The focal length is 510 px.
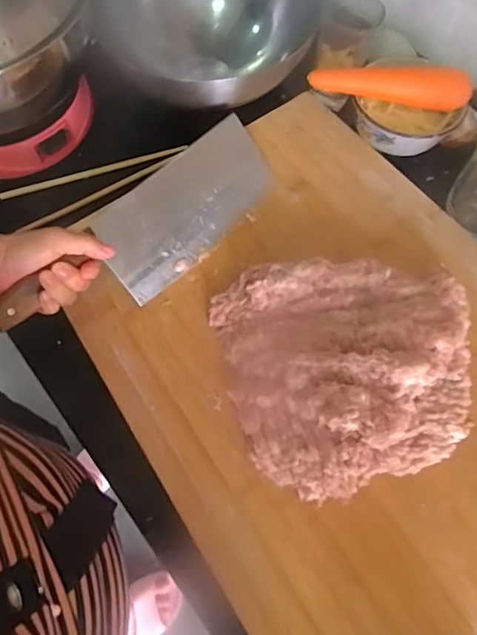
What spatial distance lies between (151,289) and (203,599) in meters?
0.260

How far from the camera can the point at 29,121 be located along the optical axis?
49.2 cm

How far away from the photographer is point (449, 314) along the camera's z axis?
19.46 inches

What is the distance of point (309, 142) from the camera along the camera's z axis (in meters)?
0.589

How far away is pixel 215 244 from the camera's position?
540mm

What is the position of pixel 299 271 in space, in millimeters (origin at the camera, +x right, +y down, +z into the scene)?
(57, -50, 500)

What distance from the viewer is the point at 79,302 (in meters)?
0.514

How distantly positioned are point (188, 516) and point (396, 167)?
0.425m

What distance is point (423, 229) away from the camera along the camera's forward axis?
55.4cm

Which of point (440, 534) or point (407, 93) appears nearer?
point (440, 534)

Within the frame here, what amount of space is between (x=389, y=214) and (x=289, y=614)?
37.2 centimetres

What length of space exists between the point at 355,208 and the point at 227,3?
0.300 meters

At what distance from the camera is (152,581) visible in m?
1.107

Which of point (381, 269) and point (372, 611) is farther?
point (381, 269)

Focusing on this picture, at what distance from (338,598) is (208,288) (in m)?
0.273

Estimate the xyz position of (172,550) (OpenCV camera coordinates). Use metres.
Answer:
(-0.059, 0.187, 0.478)

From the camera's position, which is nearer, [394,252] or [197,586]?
[197,586]

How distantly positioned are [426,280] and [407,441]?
0.149 m

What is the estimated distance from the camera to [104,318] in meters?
0.514

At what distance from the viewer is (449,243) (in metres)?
0.548

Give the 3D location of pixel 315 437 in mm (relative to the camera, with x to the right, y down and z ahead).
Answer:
(62, 93, 472)
